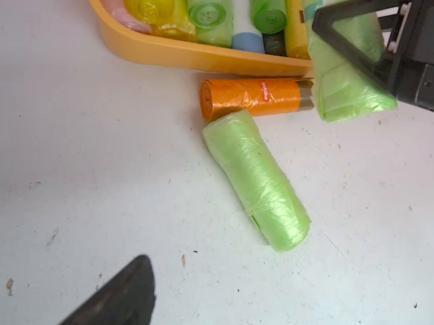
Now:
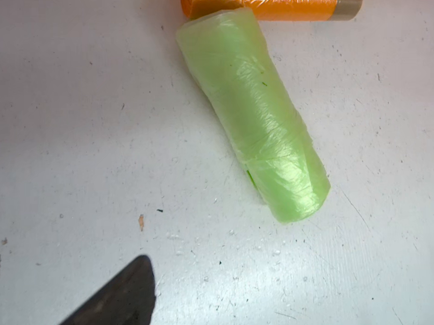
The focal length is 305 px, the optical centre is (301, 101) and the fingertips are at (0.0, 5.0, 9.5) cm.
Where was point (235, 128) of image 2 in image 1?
[242, 186]
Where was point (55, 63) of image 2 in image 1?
[129, 157]
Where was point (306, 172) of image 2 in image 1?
[292, 209]
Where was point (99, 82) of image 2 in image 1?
[155, 167]
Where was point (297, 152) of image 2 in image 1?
[285, 197]
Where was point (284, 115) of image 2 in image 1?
[274, 172]
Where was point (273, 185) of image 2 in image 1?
[270, 221]
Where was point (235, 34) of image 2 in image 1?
[240, 125]
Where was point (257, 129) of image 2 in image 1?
[256, 184]
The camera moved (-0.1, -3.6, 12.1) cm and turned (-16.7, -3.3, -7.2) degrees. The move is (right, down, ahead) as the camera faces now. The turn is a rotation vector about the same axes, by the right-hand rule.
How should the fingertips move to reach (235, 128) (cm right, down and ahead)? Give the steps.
Match in image 1: (242, 186)
Lens distortion: small, but non-square pixels can throw off triangulation
Estimated depth ~ 20.1 cm
Right of the camera ~ -4.3 cm
Down from the camera ~ 1.6 cm
From the fingertips = (right, down, depth) - fingertips = (-4.3, 1.6, 20.1) - (0.0, 5.0, 9.5) = (-4.3, -3.4, 10.6) cm
Is that point where the fingertips would close? no
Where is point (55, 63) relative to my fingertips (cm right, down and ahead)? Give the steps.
Match in image 1: (129, 157)
Lens distortion: small
Without the rotation = (129, 157) rotated by (16.7, 3.3, 7.2) degrees = (152, 47)
Parallax in x = 152 - 55 = 97 px
Pixels from centre = 152 - 301 = -149 px
Depth = (focal length * move right - pixels from centre * move ahead) / parallax = (305 * (-0.1) - (-149) * 12.1) / 97 = (-30.5 - (-1802.9)) / 97 = 1772.4 / 97 = 18.3 cm
Right of the camera = (x - centre x) * depth / focal length = (55 - 301) * 18.3 / 305 = -14.8 cm
Down from the camera = (y - centre y) * depth / focal length = (63 - 101) * 18.3 / 305 = -2.3 cm
From the fingertips = (right, down, depth) - fingertips = (-14.8, -2.3, 18.3) - (0.0, 5.0, 9.5) = (-14.8, -7.3, 8.8) cm
Is that point where the fingertips would close? no
